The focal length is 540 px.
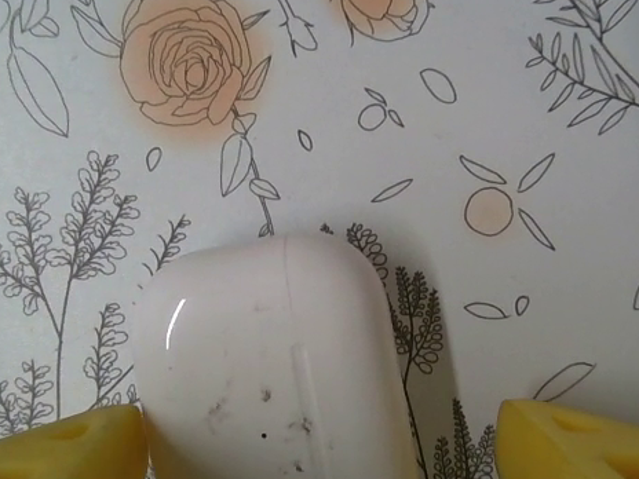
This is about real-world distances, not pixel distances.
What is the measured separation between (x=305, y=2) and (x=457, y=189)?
0.047 meters

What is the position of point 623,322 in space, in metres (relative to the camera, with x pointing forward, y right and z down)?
(0.101, 0.057, 0.016)

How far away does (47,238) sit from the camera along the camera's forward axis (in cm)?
10.6

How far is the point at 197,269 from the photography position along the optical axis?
89 millimetres

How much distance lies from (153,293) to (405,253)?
4.6cm

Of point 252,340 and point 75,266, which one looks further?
point 75,266

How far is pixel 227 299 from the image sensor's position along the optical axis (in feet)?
0.280

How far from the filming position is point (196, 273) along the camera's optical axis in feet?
0.290

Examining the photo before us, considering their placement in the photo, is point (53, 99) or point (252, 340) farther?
point (53, 99)

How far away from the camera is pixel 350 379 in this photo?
3.30 inches

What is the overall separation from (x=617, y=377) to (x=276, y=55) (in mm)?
89

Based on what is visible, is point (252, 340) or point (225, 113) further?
point (225, 113)

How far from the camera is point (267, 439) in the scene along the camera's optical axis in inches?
3.28

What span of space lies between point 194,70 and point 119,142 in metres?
0.021

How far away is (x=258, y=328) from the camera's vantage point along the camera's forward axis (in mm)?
84

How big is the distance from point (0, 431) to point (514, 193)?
0.112 metres

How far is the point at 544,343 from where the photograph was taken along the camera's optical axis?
0.102m

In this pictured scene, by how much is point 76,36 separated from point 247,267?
0.200 feet

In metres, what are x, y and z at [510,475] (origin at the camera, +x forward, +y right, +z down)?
(0.090, 0.032, 0.039)

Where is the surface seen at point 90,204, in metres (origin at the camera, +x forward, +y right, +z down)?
(0.106, -0.045, -0.007)

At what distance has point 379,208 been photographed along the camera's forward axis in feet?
0.338
